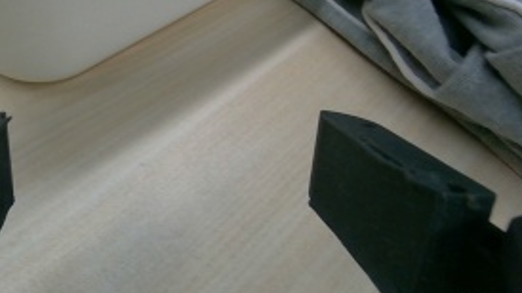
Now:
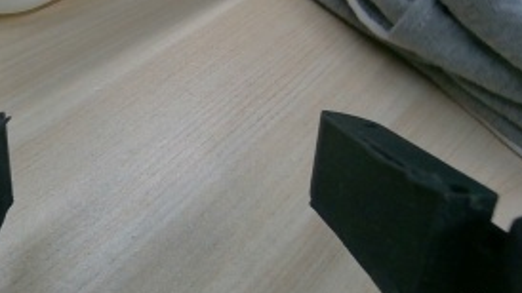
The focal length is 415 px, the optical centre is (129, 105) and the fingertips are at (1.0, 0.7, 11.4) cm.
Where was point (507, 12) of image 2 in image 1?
out of view
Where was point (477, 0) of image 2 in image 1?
out of view
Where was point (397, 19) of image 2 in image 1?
[444, 80]
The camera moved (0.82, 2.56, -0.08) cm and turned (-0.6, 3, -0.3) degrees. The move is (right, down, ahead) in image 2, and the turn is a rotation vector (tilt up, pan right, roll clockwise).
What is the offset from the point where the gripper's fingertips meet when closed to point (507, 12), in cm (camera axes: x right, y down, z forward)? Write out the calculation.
In image 1: out of view, so can't triangulate
Estimated depth ≈ 15.0 cm
Right of the camera = (x − centre x) × depth ÷ focal length = (507 − 129) × 15.0 ÷ 415 = 13.7 cm
Down from the camera = (y − centre y) × depth ÷ focal length = (12 − 105) × 15.0 ÷ 415 = -3.4 cm
Offset = (right, down, depth) − fingertips = (13.7, -3.4, 15.0) − (1.0, 0.7, 11.4) = (12.7, -4.1, 3.6) cm
Between the fingers? no
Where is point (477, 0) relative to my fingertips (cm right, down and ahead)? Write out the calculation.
In image 1: out of view, so can't triangulate
Estimated depth ≈ 15.5 cm
Right of the camera = (x − centre x) × depth ÷ focal length = (477 − 129) × 15.5 ÷ 415 = 13.0 cm
Down from the camera = (y − centre y) × depth ÷ focal length = (0 − 105) × 15.5 ÷ 415 = -3.9 cm
Offset = (right, down, depth) − fingertips = (13.0, -3.9, 15.5) − (1.0, 0.7, 11.4) = (12.0, -4.6, 4.1) cm
Between the fingers? no
